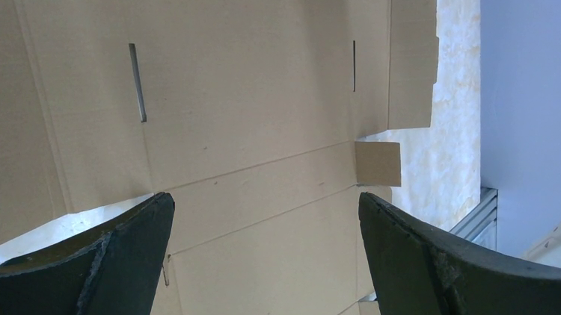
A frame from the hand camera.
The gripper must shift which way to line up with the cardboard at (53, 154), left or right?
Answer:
left
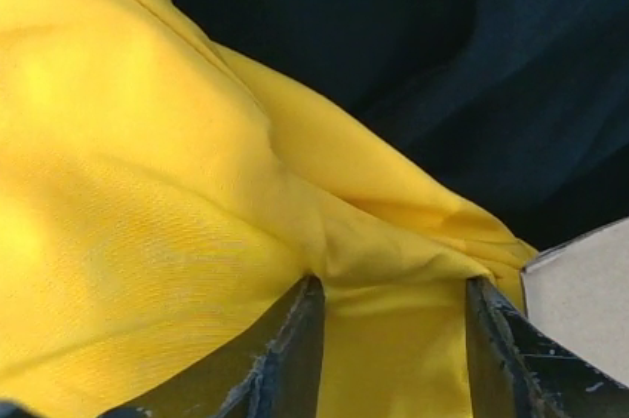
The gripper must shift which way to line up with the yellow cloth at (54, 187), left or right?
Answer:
left
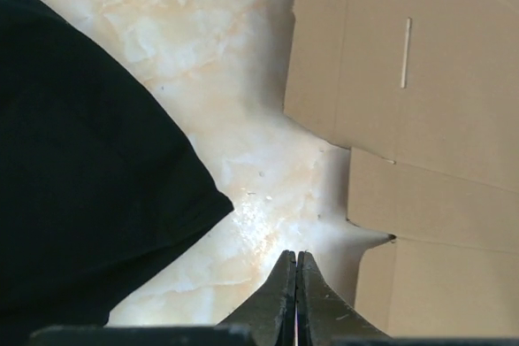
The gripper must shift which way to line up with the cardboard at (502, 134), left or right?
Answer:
right
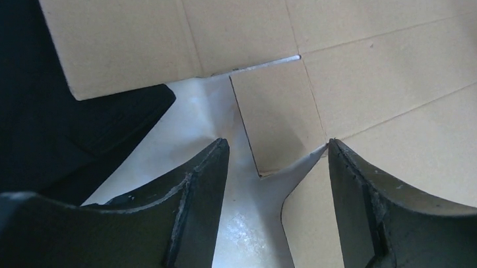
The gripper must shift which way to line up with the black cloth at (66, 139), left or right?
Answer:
left
